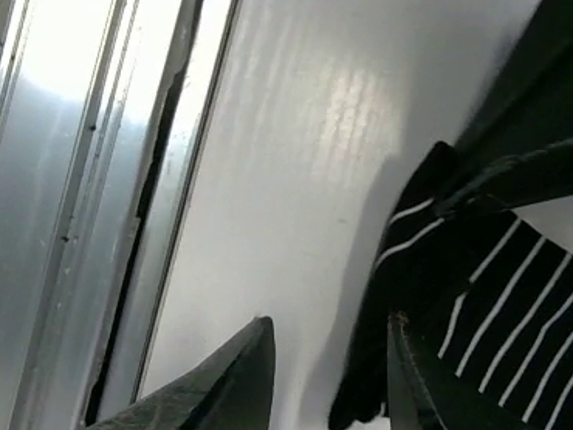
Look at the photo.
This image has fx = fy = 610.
Give me the range from the camera to pixel [205, 146]. Tell me briefly.
Estimated at 197 millimetres.
how far away is pixel [423, 53] from pixel [217, 333]
Tell me briefly.
It comes to 116 millimetres.
the depth at pixel [296, 293]? Tell me briefly.
Pixel [296, 293] sits about 203 millimetres away.
How far away does pixel [138, 112] sit from the point where this was shot? Tell me briefly.
It's about 192 millimetres away.
From where this photo was taken, how far away is pixel [3, 262]? Tell me briefly.
Roughly 187 millimetres.
